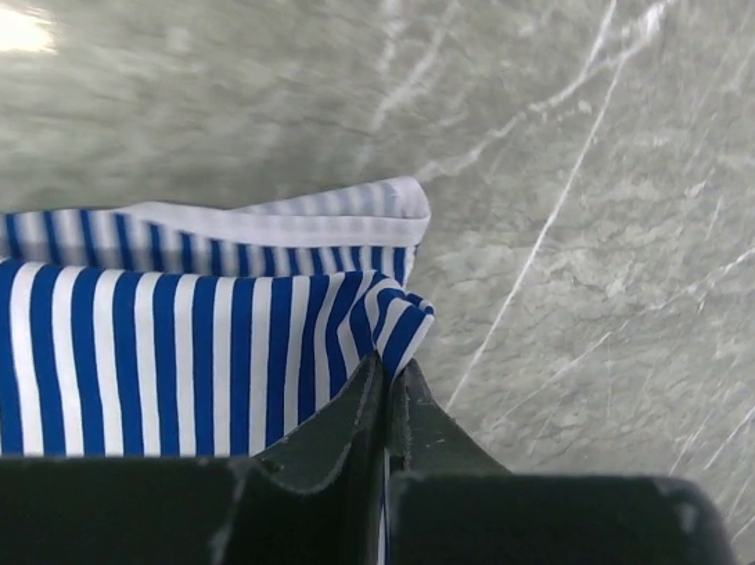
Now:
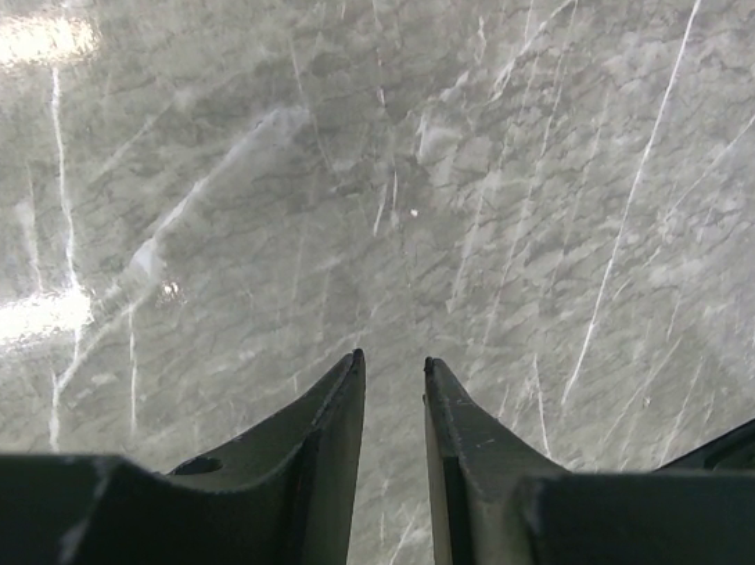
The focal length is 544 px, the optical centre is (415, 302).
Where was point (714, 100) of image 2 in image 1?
[562, 313]
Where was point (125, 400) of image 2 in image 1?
out of view
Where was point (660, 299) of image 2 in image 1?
hidden
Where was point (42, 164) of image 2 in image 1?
out of view
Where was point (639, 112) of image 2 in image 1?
[472, 314]
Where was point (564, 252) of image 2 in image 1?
hidden
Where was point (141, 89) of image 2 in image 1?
out of view
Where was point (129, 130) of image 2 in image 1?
out of view
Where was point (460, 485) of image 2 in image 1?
on the gripper
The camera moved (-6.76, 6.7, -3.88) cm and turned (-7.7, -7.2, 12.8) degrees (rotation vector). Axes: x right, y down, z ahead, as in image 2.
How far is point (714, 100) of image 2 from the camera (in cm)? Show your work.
Match in image 1: (562, 313)
Lens distortion: small
Corrected for the turn = (562, 313) rotated by (7.7, 7.2, -12.8) degrees = (630, 196)
Disparity in y = 196 − 100 = 96 px
Pixels from centre = 196 − 302 = -106 px
Depth = (focal length × move down − pixels from centre × move ahead) ÷ disparity = (544 × 6.7 − (-106) × (-3.88)) ÷ 96 = (3644.8 − 411.28) ÷ 96 = 3233.52 ÷ 96 = 33.7 cm
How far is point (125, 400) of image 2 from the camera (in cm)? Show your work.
Match in image 1: out of view, so can't triangulate
Estimated depth ≈ 23.8 cm
